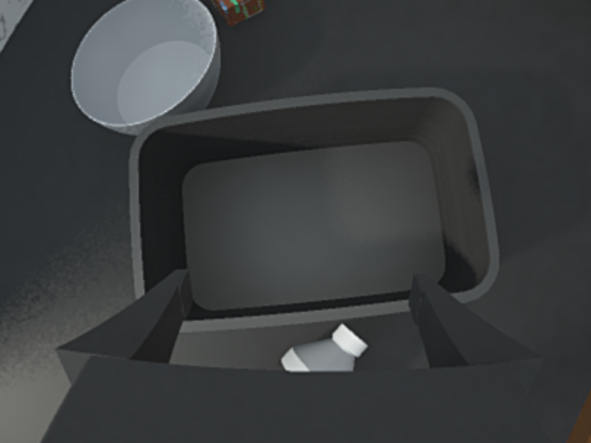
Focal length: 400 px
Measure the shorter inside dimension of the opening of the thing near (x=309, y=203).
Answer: about 14.7 cm
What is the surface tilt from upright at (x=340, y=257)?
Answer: about 90°
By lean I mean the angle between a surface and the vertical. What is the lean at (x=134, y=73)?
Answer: about 89°
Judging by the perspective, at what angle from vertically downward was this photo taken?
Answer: about 9°
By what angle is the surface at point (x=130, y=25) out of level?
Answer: about 78°
